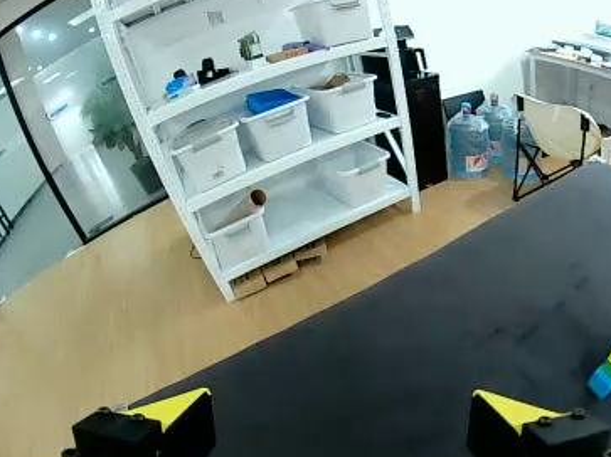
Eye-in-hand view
Q: Tell me which of point (66,274) and point (401,165) sits nearer to the lens.
A: point (401,165)
Q: Can you tell how far point (229,131) is from the camera? Measure in m. Digits only.
A: 1.37
Q: Next: point (497,189) or point (387,298), which is closer to the camera?
A: point (387,298)
